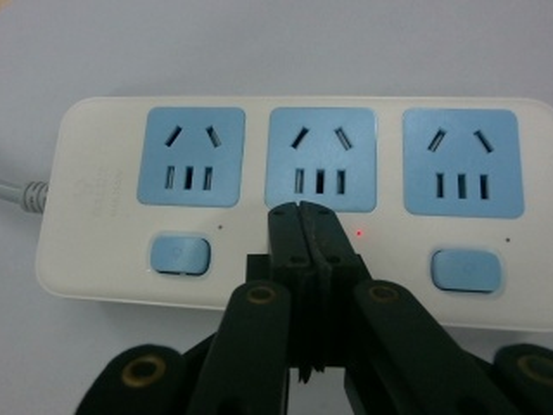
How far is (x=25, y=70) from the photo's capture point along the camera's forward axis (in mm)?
173

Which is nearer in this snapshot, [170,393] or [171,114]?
[170,393]

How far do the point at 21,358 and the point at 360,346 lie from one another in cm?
14.1

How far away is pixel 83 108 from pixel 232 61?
6.6 cm

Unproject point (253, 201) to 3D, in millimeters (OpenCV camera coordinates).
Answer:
(-7, -2, 118)

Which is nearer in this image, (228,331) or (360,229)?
(228,331)

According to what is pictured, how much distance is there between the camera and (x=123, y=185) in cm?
12.3

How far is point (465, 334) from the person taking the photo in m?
0.13

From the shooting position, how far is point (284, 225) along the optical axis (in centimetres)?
8.9

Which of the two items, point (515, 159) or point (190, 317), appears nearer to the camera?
point (515, 159)

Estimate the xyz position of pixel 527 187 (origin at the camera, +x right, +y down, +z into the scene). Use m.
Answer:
(0.074, -0.006, 0.112)

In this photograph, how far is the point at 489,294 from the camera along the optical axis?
10.7 cm

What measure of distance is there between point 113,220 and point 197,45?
0.304 feet

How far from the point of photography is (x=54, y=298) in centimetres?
14.7

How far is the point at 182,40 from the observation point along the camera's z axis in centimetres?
17.0

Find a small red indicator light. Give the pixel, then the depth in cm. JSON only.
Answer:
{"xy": [360, 232], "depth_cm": 11.3}

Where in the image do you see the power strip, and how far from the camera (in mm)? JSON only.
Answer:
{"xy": [320, 151], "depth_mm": 119}

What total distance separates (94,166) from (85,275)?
0.04 meters

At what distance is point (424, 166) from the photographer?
0.12 m
